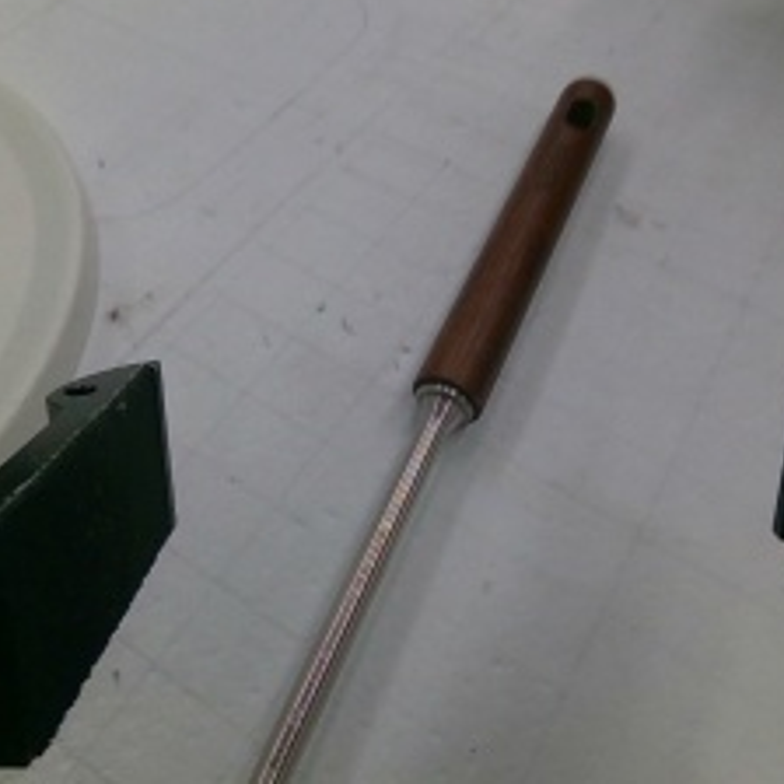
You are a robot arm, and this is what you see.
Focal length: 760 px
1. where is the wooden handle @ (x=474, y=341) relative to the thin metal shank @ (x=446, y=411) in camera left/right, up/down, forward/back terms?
right by 0.3 in; up by 0.6 in; forward by 0.1 in
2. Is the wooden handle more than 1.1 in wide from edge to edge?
no
